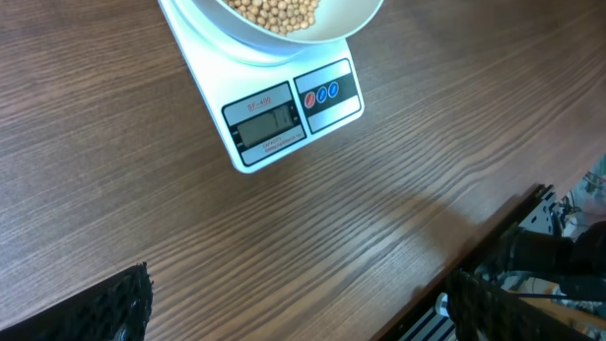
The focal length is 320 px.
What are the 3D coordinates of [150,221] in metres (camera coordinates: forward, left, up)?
(0.255, 0.122, -0.041)

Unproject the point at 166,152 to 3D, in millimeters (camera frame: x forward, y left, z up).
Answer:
(260, 111, 15)

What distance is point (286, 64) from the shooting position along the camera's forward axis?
28.2 cm

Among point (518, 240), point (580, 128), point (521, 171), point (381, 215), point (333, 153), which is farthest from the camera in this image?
point (580, 128)

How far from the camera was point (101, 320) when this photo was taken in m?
0.074

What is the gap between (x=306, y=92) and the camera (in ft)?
0.972

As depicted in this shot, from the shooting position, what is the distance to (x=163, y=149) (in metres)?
0.258

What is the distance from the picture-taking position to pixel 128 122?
0.246 metres

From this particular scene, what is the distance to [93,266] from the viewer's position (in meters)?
0.238

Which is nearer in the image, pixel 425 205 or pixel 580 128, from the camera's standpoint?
pixel 425 205

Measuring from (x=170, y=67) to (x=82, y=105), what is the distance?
70mm

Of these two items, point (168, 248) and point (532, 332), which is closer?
point (532, 332)

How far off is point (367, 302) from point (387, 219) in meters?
0.097

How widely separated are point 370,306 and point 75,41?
371 mm

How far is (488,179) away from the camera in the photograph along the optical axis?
1.520 feet

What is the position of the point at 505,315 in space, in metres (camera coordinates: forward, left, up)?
(0.072, -0.046, -0.033)

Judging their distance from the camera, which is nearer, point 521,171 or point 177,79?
point 177,79

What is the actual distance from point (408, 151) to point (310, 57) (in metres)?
0.171

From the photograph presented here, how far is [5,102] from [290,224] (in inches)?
9.14

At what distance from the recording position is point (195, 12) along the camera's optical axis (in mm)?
231

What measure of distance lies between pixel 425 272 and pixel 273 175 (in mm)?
245

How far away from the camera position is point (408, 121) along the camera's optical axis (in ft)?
1.262

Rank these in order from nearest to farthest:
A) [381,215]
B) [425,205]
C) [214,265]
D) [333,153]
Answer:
[214,265], [333,153], [381,215], [425,205]
